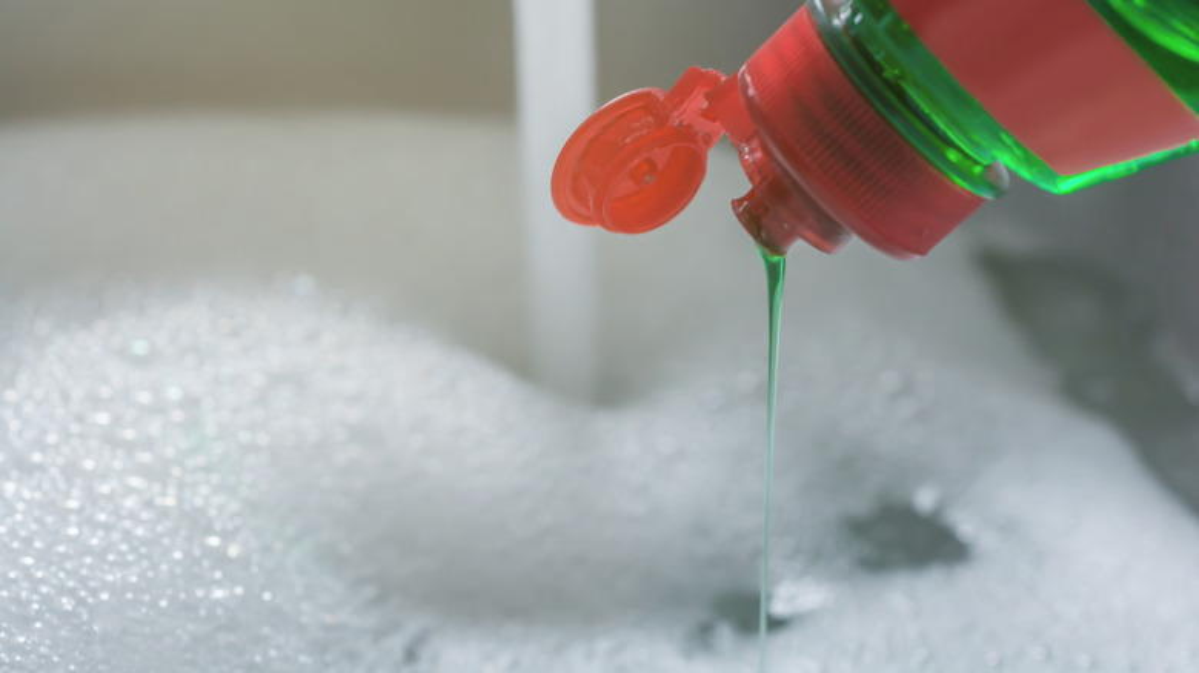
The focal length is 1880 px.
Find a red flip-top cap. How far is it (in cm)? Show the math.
Position in the image: (638, 157)
Edges: (566, 217), (723, 77)
Span in the image = √((723 - 566)² + (217 - 77)²) = 210 px
Real span ≈ 2.4 cm
Distance from the camera = focal length × real span / span in the image = 1880 × 2.4 / 210 = 21.5 cm
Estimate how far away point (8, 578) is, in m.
0.274
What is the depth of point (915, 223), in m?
0.201
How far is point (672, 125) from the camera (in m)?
0.214
